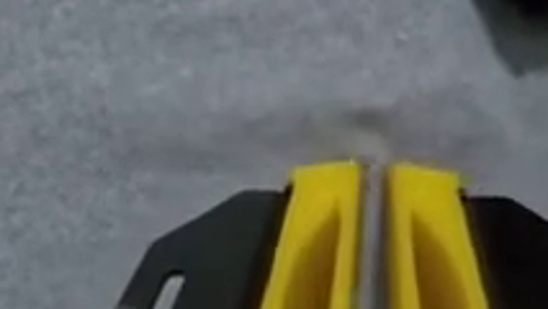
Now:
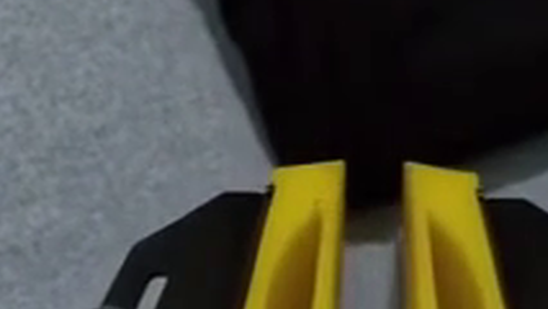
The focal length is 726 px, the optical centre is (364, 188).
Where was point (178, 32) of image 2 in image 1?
out of view
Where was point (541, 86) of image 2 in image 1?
out of view
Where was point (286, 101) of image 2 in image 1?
out of view
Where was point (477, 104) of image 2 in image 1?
out of view
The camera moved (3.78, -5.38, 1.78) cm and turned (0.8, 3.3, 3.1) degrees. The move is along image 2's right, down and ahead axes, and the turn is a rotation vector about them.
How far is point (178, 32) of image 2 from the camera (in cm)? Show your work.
Match in image 1: out of view, so can't triangulate
Depth by eye ≈ 18.9 cm
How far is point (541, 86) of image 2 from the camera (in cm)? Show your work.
Match in image 1: out of view, so can't triangulate
Depth by eye ≈ 19.9 cm
